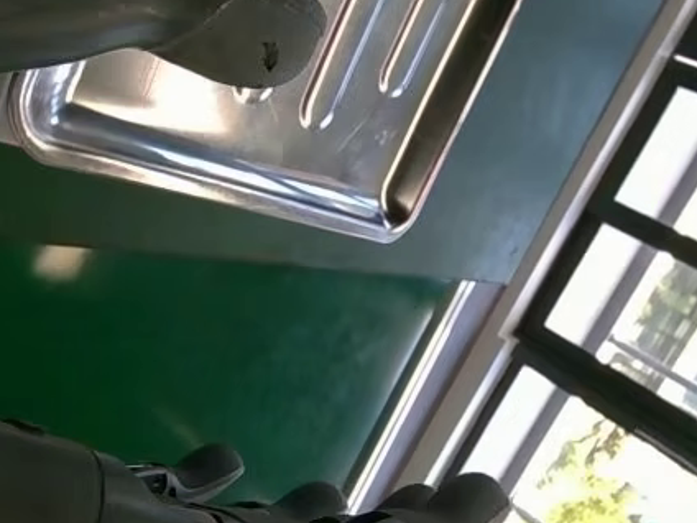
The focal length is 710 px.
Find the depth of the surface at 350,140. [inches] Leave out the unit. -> 12
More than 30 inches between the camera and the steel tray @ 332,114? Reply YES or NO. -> NO
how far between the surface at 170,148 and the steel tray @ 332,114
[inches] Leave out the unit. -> 3
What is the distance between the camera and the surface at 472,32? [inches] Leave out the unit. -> 13
